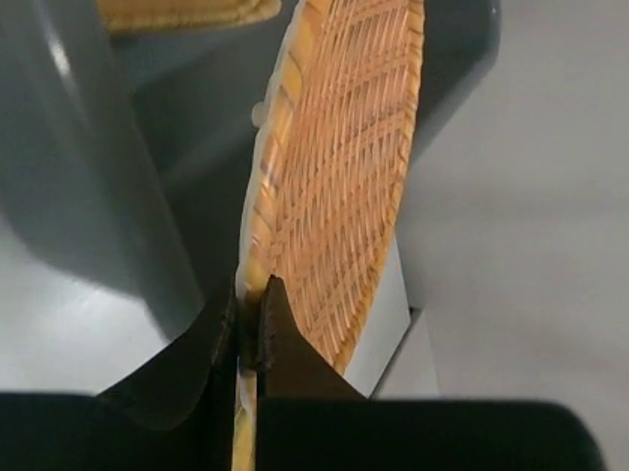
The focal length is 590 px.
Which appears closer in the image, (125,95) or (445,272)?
(125,95)

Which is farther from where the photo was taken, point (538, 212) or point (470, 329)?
point (470, 329)

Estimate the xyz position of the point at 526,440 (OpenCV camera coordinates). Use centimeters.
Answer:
(1.2, 1.1, 3.4)

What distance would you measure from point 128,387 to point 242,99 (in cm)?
41.0

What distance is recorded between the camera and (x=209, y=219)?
36.2cm

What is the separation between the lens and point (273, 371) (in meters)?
0.09

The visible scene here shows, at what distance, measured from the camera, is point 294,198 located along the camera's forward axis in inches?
6.83

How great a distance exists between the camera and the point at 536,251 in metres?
0.74

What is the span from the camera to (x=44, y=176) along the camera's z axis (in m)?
0.23

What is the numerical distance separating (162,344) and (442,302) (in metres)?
0.52

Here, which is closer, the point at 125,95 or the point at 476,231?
the point at 125,95

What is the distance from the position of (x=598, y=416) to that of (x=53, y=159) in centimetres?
83.4

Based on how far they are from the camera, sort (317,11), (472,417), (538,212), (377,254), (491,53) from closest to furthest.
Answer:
(472,417) → (317,11) → (377,254) → (491,53) → (538,212)

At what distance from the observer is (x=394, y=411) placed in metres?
0.03

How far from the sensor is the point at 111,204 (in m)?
0.19

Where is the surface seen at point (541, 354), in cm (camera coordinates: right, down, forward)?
(30.6, 16.1, 82.3)

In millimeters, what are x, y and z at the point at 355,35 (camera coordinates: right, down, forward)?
(13, -63, 184)

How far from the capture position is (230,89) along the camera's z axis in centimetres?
45.3

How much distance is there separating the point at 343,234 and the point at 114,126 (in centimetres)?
9.2

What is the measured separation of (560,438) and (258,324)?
76mm

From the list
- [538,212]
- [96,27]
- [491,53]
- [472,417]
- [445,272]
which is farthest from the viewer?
[445,272]

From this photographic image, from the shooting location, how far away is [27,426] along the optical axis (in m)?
0.03
